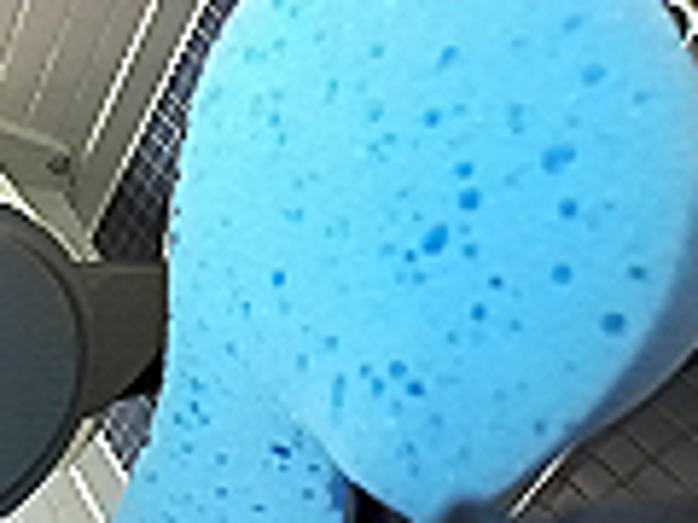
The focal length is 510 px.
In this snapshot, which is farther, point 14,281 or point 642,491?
point 642,491

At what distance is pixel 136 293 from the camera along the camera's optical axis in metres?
0.252

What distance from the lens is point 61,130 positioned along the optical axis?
1.157m

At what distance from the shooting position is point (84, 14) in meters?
1.060

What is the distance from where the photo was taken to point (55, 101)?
43.83 inches

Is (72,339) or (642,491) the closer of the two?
(72,339)

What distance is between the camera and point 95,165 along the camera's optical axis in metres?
1.259

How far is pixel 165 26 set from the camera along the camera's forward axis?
1138 mm

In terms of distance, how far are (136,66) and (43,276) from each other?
117.3cm

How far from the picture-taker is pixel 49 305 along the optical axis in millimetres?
185

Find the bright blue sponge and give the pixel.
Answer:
(444, 252)

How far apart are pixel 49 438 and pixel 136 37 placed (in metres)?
1.207

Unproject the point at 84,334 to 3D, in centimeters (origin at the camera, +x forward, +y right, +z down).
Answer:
(19.8, -10.8, 3.0)

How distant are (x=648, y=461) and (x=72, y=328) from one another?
681 mm

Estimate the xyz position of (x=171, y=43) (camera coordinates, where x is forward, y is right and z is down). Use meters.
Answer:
(1.124, -0.403, -0.495)

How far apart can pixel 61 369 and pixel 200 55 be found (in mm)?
997

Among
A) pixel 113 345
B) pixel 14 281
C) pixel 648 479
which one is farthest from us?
pixel 648 479

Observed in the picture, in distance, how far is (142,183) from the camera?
1150mm
